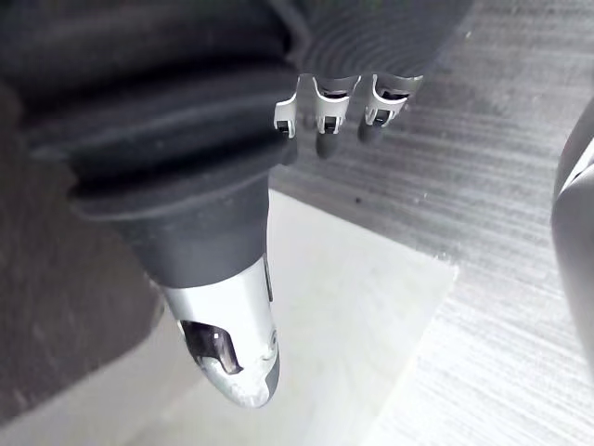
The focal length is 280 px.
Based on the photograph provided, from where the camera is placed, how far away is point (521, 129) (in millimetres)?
474

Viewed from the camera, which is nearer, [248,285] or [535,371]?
[248,285]

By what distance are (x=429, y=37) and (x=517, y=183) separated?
57.1cm

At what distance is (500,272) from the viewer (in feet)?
1.843

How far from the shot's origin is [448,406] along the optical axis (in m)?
0.737

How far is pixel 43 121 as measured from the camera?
4.0cm

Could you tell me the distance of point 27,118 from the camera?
4.0 centimetres

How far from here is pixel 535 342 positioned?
56.1 cm

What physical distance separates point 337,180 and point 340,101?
611 millimetres

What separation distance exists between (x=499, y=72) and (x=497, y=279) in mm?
384

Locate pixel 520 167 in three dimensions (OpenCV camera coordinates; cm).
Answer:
(40.5, -11.7, 49.0)

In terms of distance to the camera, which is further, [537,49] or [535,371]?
[535,371]

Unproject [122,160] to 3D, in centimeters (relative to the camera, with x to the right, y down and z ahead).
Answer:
(-2.7, -1.2, 4.5)

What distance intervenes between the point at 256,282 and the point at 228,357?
1.8 centimetres

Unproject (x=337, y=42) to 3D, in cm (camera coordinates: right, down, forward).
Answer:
(1.1, -4.5, 6.5)

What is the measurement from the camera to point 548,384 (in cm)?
56.8

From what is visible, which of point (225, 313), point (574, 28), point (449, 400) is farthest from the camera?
point (449, 400)

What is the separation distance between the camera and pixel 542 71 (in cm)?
43.3

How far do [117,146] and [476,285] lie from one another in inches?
27.98

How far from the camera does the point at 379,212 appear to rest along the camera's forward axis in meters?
0.687

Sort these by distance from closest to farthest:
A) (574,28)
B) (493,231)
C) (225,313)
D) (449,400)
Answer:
(225,313) → (574,28) → (493,231) → (449,400)

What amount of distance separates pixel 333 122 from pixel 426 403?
896 millimetres

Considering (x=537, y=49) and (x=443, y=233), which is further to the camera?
(x=443, y=233)
